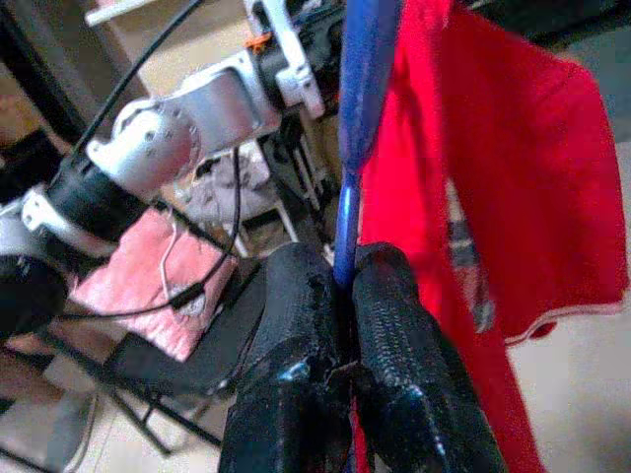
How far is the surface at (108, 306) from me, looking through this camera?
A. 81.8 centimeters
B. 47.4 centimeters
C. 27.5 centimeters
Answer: A.
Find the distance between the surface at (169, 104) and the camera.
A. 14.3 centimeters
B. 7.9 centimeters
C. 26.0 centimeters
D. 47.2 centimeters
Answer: C.
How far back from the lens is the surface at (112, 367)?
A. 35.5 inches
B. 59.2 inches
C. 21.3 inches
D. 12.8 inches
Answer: A.
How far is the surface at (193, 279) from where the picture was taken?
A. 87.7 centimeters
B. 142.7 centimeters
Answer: A.
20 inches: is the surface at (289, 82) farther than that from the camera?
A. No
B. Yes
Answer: A.
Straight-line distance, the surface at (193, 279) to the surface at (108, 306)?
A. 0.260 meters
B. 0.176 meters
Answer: B.
